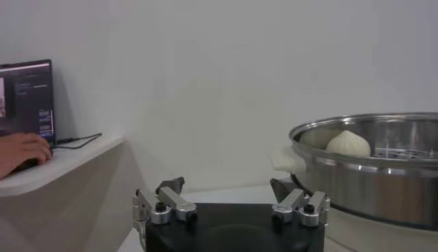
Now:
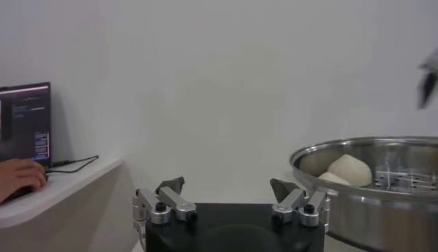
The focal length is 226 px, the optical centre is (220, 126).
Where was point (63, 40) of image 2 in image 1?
[62, 16]
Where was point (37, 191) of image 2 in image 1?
[43, 164]
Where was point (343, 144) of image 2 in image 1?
[344, 120]
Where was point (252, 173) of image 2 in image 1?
[252, 152]
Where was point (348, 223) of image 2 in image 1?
[344, 191]
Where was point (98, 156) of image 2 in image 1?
[101, 134]
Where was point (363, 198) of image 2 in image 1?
[360, 166]
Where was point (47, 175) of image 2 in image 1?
[52, 150]
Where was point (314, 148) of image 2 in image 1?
[314, 124]
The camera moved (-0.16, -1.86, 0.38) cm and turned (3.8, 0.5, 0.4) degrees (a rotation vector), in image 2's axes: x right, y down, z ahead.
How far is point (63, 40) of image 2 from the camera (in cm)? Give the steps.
Match in image 1: (62, 16)
Lens distortion: small
With the camera's turn undone = (62, 16) rotated by (-3.8, -0.5, -0.4) degrees = (63, 34)
Disparity in y = 34 − 40 = -6 px, too small to triangulate
Depth ≈ 66.9 cm
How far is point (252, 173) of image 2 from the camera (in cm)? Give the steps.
Match in image 1: (252, 152)
Lens distortion: small
With the camera's turn undone = (252, 152) rotated by (-3.8, -0.5, -0.4) degrees = (251, 167)
Disparity in y = 167 − 173 = -6 px, too small to triangulate
Depth ≈ 67.6 cm
